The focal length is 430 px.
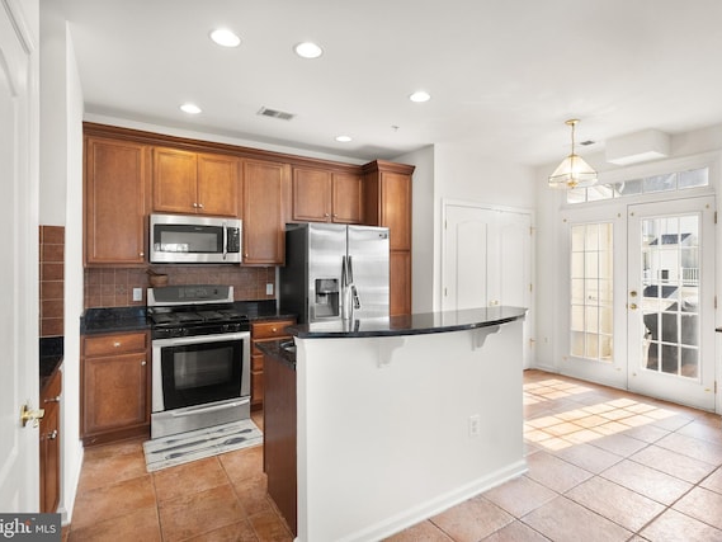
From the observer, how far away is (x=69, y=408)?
8.19ft

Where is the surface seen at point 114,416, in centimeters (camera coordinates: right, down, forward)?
(-191, 114, 342)

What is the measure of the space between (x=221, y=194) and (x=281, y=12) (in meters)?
2.12

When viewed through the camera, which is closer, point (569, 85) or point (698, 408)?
point (569, 85)

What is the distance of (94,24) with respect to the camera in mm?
2417

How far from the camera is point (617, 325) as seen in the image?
4655mm

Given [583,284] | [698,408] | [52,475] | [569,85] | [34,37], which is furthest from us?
[583,284]

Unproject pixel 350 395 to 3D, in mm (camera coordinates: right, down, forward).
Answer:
(-47, 609, 2094)

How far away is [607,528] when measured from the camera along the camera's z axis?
2174 millimetres

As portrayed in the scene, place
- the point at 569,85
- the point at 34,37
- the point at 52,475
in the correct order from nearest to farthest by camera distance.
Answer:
the point at 34,37, the point at 52,475, the point at 569,85

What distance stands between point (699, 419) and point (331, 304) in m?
3.52

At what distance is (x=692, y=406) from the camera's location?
13.2 ft

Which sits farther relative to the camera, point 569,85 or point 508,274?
point 508,274

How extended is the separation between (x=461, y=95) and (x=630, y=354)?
339cm

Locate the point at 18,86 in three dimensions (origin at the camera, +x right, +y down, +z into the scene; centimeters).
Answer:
(-94, -50, 121)

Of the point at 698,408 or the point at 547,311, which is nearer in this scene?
the point at 698,408

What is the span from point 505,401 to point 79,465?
9.44 ft

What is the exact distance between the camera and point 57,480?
2.27 m

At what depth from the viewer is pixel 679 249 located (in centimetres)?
409

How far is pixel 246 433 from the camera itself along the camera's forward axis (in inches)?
140

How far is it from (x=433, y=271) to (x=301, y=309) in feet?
4.84

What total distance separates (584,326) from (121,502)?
4.84m

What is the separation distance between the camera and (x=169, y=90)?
3.27 meters
